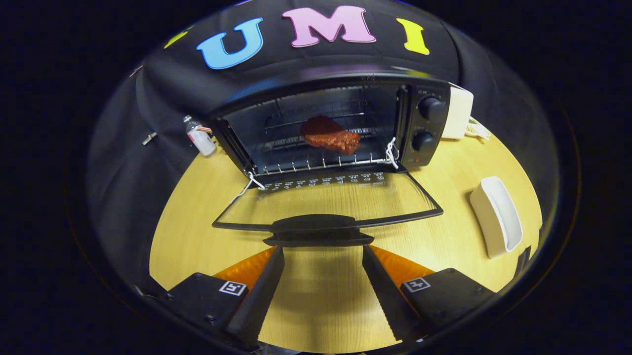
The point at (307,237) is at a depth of 18.1cm.
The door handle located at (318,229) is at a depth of 16.9cm.
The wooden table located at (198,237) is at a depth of 26.2cm.
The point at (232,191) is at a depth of 32.6cm.
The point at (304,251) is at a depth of 21.4cm.
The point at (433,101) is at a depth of 13.7cm.
